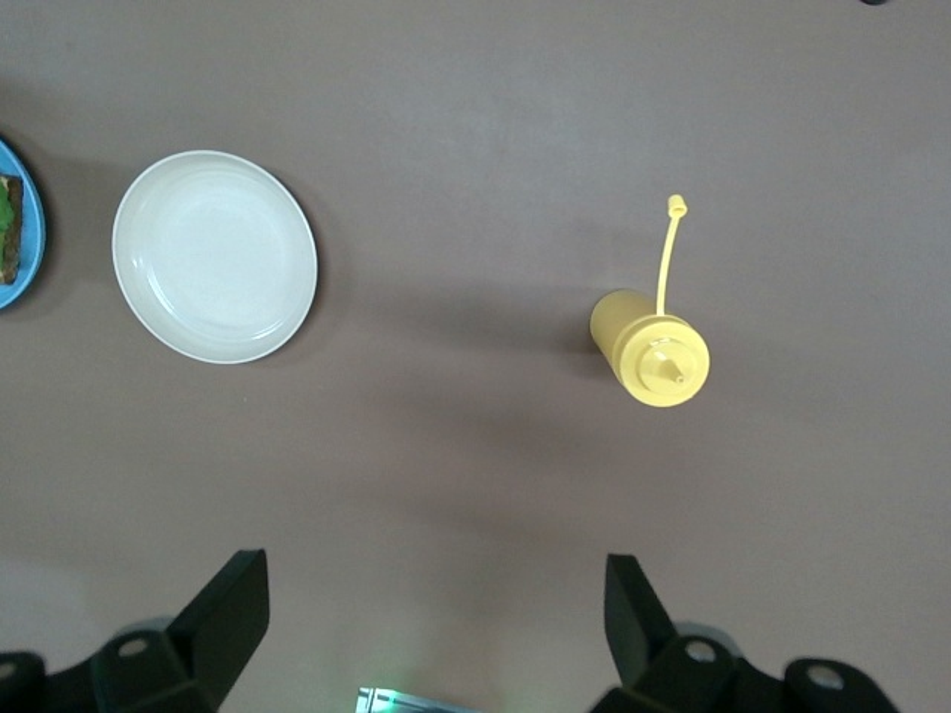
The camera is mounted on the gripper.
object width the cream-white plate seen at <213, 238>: 196 millimetres.
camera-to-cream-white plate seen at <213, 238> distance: 550 millimetres.
